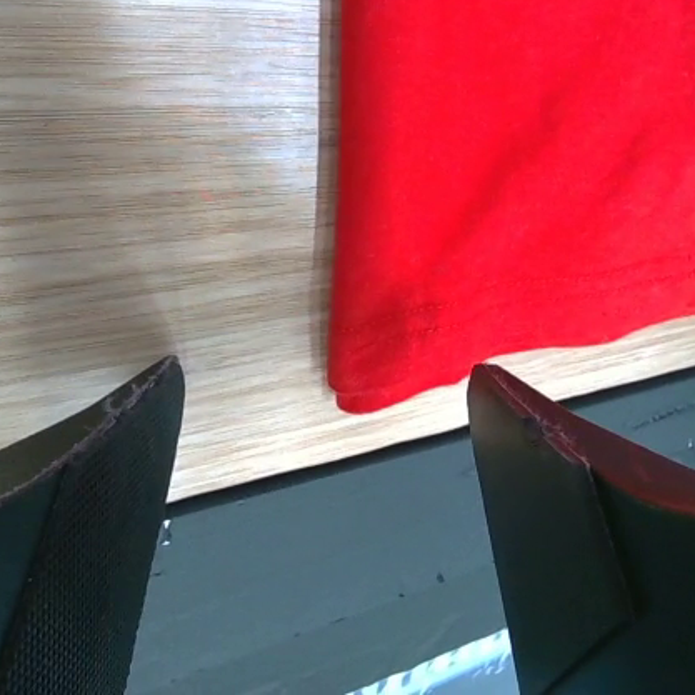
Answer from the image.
### fingertips to the red cloth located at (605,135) under 0.2 m?
yep

